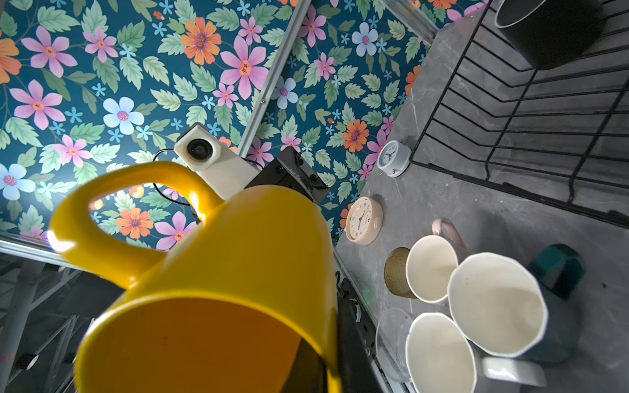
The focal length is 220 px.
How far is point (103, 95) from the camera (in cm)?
56.2
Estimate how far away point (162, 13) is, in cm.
55.4
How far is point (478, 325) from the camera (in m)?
0.223
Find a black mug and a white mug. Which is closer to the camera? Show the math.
Black mug: pixel (551, 29), depth ~ 27.7 cm
White mug: pixel (437, 252), depth ~ 31.9 cm
Comparison: 27.7 < 31.9
Answer: black mug
